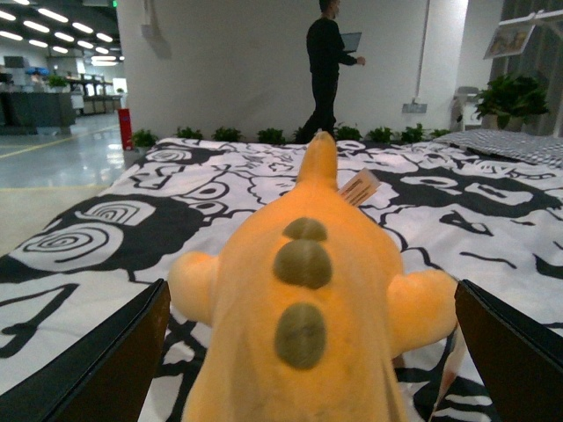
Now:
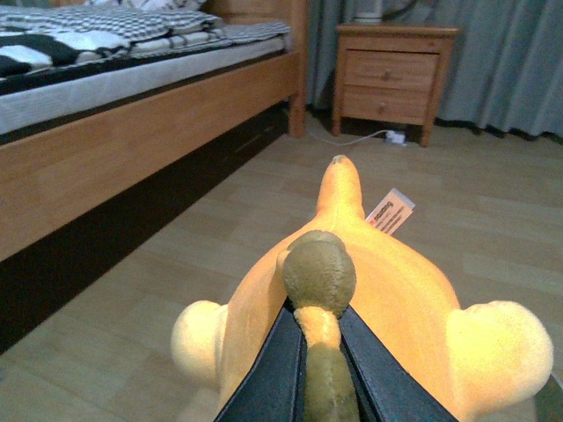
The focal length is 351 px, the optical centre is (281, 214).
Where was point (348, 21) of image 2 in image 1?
hidden
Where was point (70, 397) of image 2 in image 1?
out of view
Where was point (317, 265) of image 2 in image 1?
moved
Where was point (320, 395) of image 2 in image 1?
moved
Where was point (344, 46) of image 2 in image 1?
hidden
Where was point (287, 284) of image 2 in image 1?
moved
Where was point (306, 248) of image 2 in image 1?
moved
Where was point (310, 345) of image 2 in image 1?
moved
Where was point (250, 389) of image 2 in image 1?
on the gripper
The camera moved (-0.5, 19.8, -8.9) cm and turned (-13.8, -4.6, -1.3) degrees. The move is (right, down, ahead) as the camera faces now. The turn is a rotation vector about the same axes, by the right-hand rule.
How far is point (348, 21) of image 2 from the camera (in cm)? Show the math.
In image 1: hidden, so can't triangulate
Estimated depth ~ 180.6 cm
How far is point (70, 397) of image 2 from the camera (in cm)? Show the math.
In image 1: out of view, so can't triangulate
Estimated depth ~ 61.5 cm
